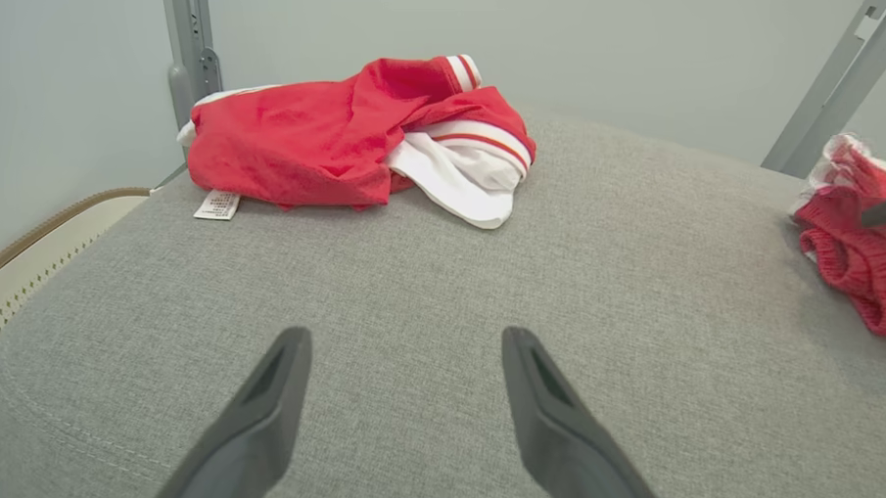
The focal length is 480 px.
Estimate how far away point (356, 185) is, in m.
0.29
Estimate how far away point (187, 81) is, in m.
0.80
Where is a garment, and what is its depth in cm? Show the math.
Location: (324, 143)
Endpoints: (193, 109), (534, 148)
Size in pixels = sqrt((534 - 193)^2 + (148 - 109)^2) = 343 px
True size: about 23.8 cm
Depth = focal length * true size / size in pixels = 480 * 23.8 / 343 = 33.3 cm
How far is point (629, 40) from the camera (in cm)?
68.0
